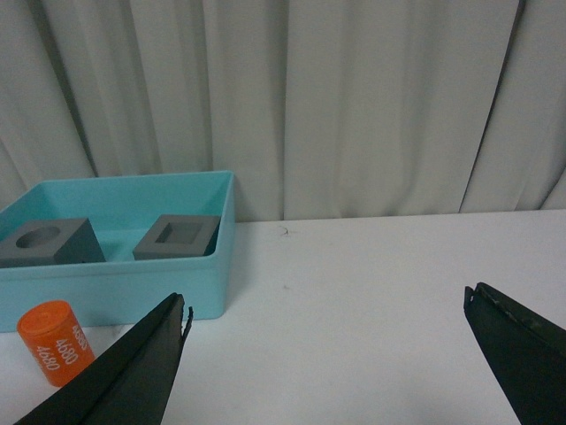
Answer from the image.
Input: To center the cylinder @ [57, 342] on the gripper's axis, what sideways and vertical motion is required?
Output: left 22.4 cm, down 20.1 cm
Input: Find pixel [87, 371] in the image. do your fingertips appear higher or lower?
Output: higher
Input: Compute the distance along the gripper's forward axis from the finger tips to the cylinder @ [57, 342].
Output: 15.2 cm
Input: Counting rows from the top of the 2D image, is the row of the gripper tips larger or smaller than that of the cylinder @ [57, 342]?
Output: smaller
